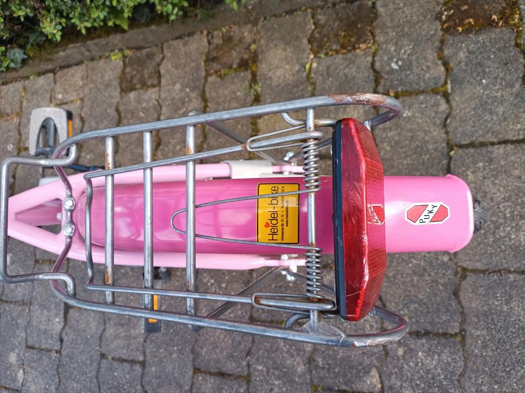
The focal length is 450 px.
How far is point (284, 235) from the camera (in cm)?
30.0
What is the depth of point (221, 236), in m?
0.32
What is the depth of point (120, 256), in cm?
35.9
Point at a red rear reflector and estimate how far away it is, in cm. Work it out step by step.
Position in the image: (357, 219)
Opposite edges: (354, 119), (359, 319)
Span in the image = sqrt((359 - 354)**2 + (319 - 119)**2) = 200 px
Actual span ~ 11.2 cm
Distance = focal length * actual span / span in the image = 450 * 11.2 / 200 = 25.2 cm
